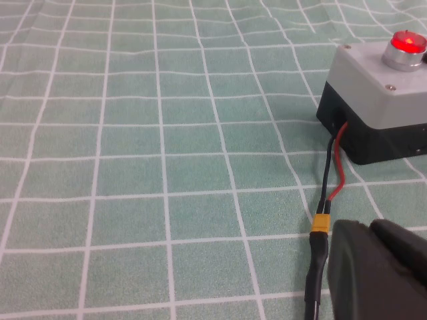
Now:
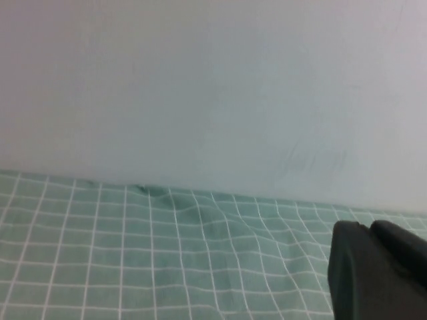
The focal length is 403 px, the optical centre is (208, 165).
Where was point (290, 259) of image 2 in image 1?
[398, 1]
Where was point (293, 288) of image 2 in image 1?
[409, 19]
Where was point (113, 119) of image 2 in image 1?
out of view
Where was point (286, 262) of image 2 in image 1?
[394, 3]
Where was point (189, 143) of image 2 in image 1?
out of view
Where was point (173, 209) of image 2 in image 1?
out of view
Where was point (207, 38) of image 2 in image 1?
out of view
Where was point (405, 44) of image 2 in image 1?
out of view
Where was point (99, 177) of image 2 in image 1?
out of view
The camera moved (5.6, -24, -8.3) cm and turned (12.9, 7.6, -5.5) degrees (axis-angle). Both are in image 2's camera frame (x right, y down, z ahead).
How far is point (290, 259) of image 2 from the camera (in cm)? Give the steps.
Match in image 1: (398, 1)
Lens distortion: small
Corrected for the turn = (398, 1) rotated by (-12.9, -7.6, 5.5) degrees = (337, 119)
Disparity in y = 119 - 259 = -140 px
Pixels from centre = 119 - 165 = -46 px
Depth = (focal length * move down - pixels from centre * move ahead) / disparity = (403 * (-24) - (-46) * (-8.3)) / (-140) = (-9672 - 381.8) / (-140) = -10053.8 / (-140) = 71.8 cm
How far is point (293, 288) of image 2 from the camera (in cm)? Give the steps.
Match in image 1: (409, 19)
Lens distortion: small
Corrected for the turn = (409, 19) rotated by (-12.9, -7.6, 5.5) degrees = (346, 136)
Disparity in y = 136 - 288 = -152 px
Pixels from centre = 136 - 165 = -29 px
Depth = (focal length * move down - pixels from centre * move ahead) / disparity = (403 * (-24) - (-29) * (-8.3)) / (-152) = (-9672 - 240.7) / (-152) = -9912.7 / (-152) = 65.2 cm
